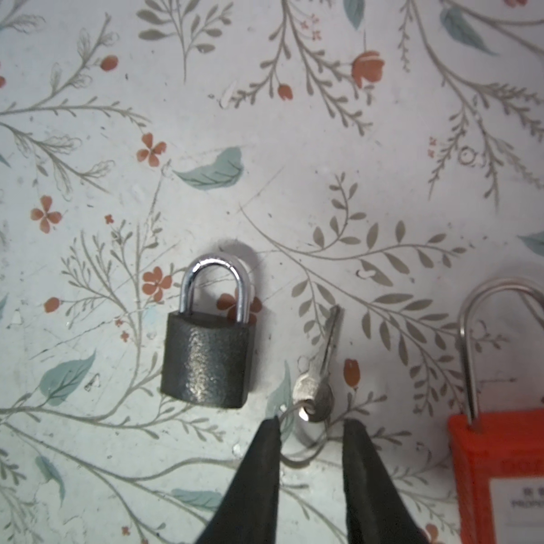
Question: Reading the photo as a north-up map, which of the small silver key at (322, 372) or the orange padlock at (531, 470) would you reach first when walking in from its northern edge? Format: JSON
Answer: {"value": "the small silver key"}

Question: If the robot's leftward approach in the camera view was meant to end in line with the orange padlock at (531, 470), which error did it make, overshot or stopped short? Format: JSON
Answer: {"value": "overshot"}

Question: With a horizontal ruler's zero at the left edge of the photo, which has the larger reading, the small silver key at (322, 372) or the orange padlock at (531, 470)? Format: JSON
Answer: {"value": "the orange padlock"}

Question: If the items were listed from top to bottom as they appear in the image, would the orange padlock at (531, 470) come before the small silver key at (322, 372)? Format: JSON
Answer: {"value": "no"}

